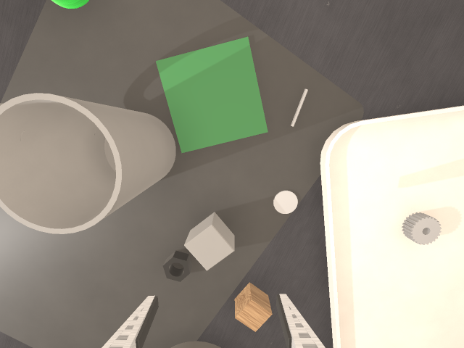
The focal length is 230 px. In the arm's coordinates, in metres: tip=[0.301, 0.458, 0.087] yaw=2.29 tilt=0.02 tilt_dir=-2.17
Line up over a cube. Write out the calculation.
Cube: at (210, 241)
Spot straight below the gripper: (221, 248)
Error right in the image ~ -0.010 m
Error up in the image ~ 0.006 m
Image right, in the arm's axes = (cos(yaw), sin(yaw)) = (cos(2.29), sin(2.29)) = (-0.659, 0.752)
Image up, in the arm's axes = (-sin(yaw), cos(yaw)) = (-0.752, -0.659)
Move = error right * image right + error up * image up = -0.010 * (-0.659, 0.752) + 0.006 * (-0.752, -0.659) = (0.002, -0.011) m
Target = tip + move = (0.301, 0.458) + (0.002, -0.011) = (0.303, 0.447) m
Distance to move = sqrt(0.002**2 + (-0.011)**2) = 0.011 m
Lined up before moving (within 0.02 m)? 0.011 < 0.02, so yes
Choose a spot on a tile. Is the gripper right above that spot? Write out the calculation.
Tile: at (213, 95)
Spot straight below the gripper: (221, 248)
Error right in the image ~ -0.007 m
Error up in the image ~ 0.141 m
Image right, in the arm's axes = (cos(yaw), sin(yaw)) = (cos(2.29), sin(2.29)) = (-0.659, 0.752)
Image up, in the arm's axes = (-sin(yaw), cos(yaw)) = (-0.752, -0.659)
Move = error right * image right + error up * image up = -0.007 * (-0.659, 0.752) + 0.141 * (-0.752, -0.659) = (-0.101, -0.098) m
Target = tip + move = (0.301, 0.458) + (-0.101, -0.098) = (0.200, 0.360) m
Distance to move = sqrt((-0.101)**2 + (-0.098)**2) = 0.141 m
Lined up (within 0.02 m)? 0.141 >= 0.02, so no
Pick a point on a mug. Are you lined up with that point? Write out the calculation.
Mug: at (76, 160)
Spot straight below the gripper: (221, 248)
Error right in the image ~ -0.115 m
Error up in the image ~ 0.085 m
Image right, in the arm's axes = (cos(yaw), sin(yaw)) = (cos(2.29), sin(2.29)) = (-0.659, 0.752)
Image up, in the arm's axes = (-sin(yaw), cos(yaw)) = (-0.752, -0.659)
Move = error right * image right + error up * image up = -0.115 * (-0.659, 0.752) + 0.085 * (-0.752, -0.659) = (0.012, -0.142) m
Target = tip + move = (0.301, 0.458) + (0.012, -0.142) = (0.313, 0.316) m
Distance to move = sqrt(0.012**2 + (-0.142)**2) = 0.143 m
Lined up (within 0.02 m)? 0.143 >= 0.02, so no
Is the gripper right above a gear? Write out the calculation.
Gear: at (421, 228)
Spot straight below the gripper: (221, 248)
Error right in the image ~ 0.199 m
Error up in the image ~ 0.009 m
Image right, in the arm's axes = (cos(yaw), sin(yaw)) = (cos(2.29), sin(2.29)) = (-0.659, 0.752)
Image up, in the arm's axes = (-sin(yaw), cos(yaw)) = (-0.752, -0.659)
Move = error right * image right + error up * image up = 0.199 * (-0.659, 0.752) + 0.009 * (-0.752, -0.659) = (-0.138, 0.144) m
Target = tip + move = (0.301, 0.458) + (-0.138, 0.144) = (0.163, 0.602) m
Distance to move = sqrt((-0.138)**2 + 0.144**2) = 0.199 m
Lined up (within 0.02 m)? 0.199 >= 0.02, so no
